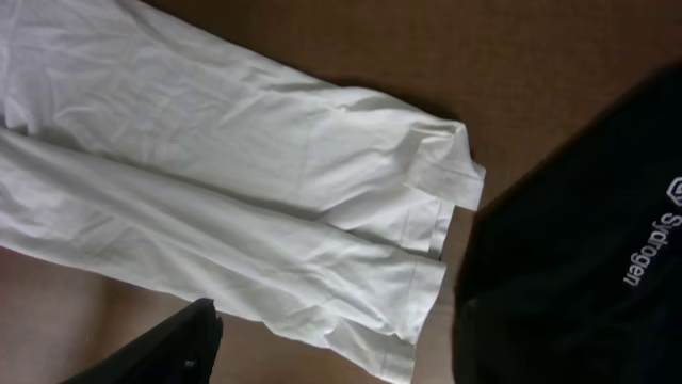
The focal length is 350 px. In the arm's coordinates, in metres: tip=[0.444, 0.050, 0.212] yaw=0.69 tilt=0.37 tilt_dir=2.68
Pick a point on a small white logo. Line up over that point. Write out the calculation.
Small white logo: pixel (676, 187)
Where the gripper would land: (376, 208)
Offset right in the picture ≈ 0.226 m
Offset up in the picture ≈ 0.025 m
Picture right, in the arm's axes = (cos(yaw), sin(yaw)) = (cos(0.69), sin(0.69)) = (0.771, 0.637)
Picture up, in the arm's axes = (-sin(yaw), cos(yaw)) = (-0.637, 0.771)
Move = offset right · picture right + offset up · picture up = 0.226 · (0.771, 0.637) + 0.025 · (-0.637, 0.771) = (0.158, 0.163) m
New position = tip + move = (0.444, 0.050) + (0.158, 0.163) = (0.602, 0.213) m
Length of the move = √(0.158² + 0.163²) = 0.227 m
Lined up before moving (within 0.02 m)? 0.227 ≥ 0.02, so no
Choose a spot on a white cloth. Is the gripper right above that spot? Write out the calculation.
White cloth: pixel (226, 180)
Where the gripper would land: (376, 208)
Offset right in the picture ≈ -0.145 m
Offset up in the picture ≈ 0.022 m
Picture right, in the arm's axes = (cos(yaw), sin(yaw)) = (cos(0.69), sin(0.69)) = (0.771, 0.637)
Picture up, in the arm's axes = (-sin(yaw), cos(yaw)) = (-0.637, 0.771)
Move = offset right · picture right + offset up · picture up = -0.145 · (0.771, 0.637) + 0.022 · (-0.637, 0.771) = (-0.126, -0.075) m
New position = tip + move = (0.444, 0.050) + (-0.126, -0.075) = (0.318, -0.025) m
Length of the move = √((-0.126)² + (-0.075)²) = 0.147 m
Lined up (within 0.02 m)? 0.147 ≥ 0.02, so no
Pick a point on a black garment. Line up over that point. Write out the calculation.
Black garment: pixel (569, 287)
Where the gripper would land: (376, 208)
Offset right in the picture ≈ 0.158 m
Offset up in the picture ≈ -0.059 m
Picture right, in the arm's axes = (cos(yaw), sin(yaw)) = (cos(0.69), sin(0.69)) = (0.771, 0.637)
Picture up, in the arm's axes = (-sin(yaw), cos(yaw)) = (-0.637, 0.771)
Move = offset right · picture right + offset up · picture up = 0.158 · (0.771, 0.637) + (-0.059) · (-0.637, 0.771) = (0.159, 0.055) m
New position = tip + move = (0.444, 0.050) + (0.159, 0.055) = (0.603, 0.105) m
Length of the move = √(0.159² + 0.055²) = 0.168 m
Lined up before moving (within 0.02 m)? 0.168 ≥ 0.02, so no
